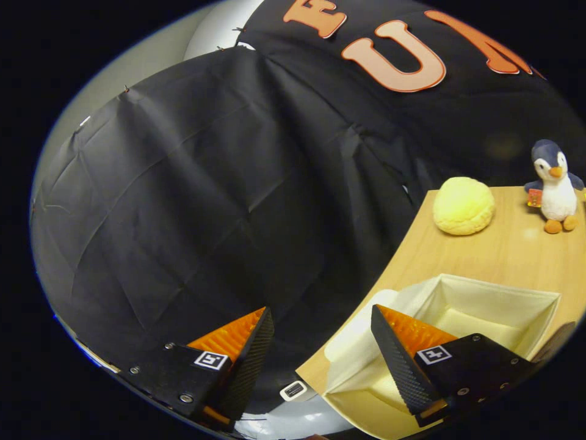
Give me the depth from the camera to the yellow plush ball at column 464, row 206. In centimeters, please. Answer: roughly 32.4cm
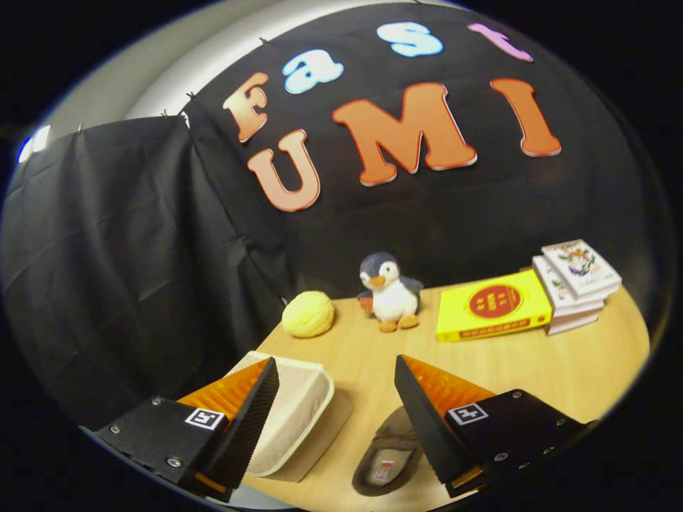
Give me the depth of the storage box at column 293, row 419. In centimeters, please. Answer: roughly 23.0cm
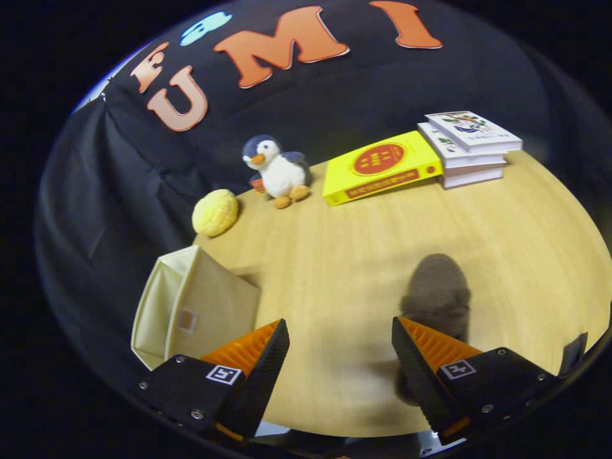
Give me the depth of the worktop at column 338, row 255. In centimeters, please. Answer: roughly 38.5cm
